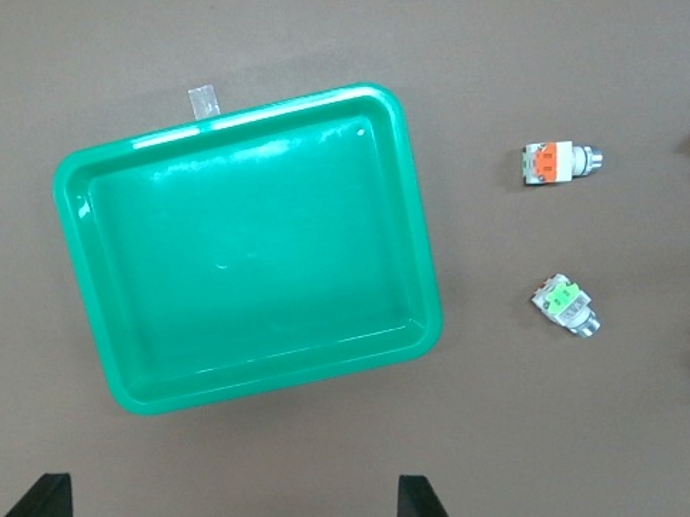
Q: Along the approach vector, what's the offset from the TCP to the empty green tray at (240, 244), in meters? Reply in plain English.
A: Projected onto the approach axis, the distance from the fingertips to the empty green tray at (240, 244) comes to 0.387 m.
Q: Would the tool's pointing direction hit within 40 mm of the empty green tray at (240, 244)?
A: nope
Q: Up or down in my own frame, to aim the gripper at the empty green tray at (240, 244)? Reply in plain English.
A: To aim directly at the empty green tray at (240, 244), the end effector must shift, in its own frame, up.
